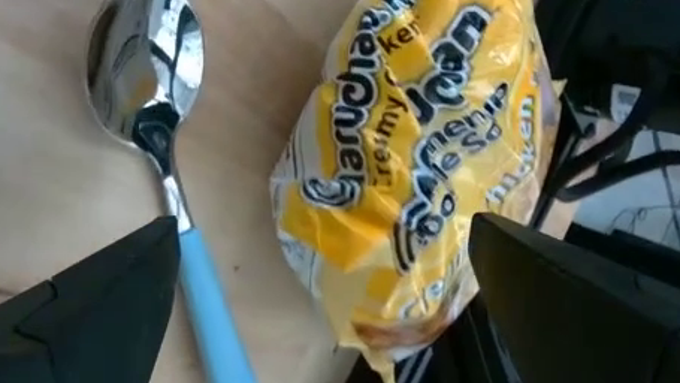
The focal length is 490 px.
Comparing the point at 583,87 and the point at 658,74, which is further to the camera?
the point at 583,87

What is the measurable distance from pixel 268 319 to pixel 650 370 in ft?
0.418

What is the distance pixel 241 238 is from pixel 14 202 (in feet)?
0.222

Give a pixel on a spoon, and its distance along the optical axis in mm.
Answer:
(148,57), 103 mm

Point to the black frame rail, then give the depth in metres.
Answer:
[601, 42], 0.211 metres

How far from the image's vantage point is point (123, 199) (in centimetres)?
12.2

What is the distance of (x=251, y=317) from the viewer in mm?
171

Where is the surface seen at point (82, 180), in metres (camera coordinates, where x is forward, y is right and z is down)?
(0.113, -0.062, -0.003)

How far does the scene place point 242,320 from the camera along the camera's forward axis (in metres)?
0.169

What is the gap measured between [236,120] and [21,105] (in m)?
0.056

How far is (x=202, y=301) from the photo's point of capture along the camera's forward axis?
0.476ft

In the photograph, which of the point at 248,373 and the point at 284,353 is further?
the point at 284,353

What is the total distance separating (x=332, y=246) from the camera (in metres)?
0.126

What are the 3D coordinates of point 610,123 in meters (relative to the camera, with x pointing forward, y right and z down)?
(0.272, 0.144, -0.037)

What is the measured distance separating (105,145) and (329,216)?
0.058 meters

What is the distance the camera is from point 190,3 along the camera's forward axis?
0.116m

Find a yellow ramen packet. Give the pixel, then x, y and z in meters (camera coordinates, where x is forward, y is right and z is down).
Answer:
(429, 148), at (0.132, 0.023, -0.011)

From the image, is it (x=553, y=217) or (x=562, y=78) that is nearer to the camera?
(x=562, y=78)

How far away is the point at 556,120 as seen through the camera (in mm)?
191

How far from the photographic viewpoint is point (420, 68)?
0.128m
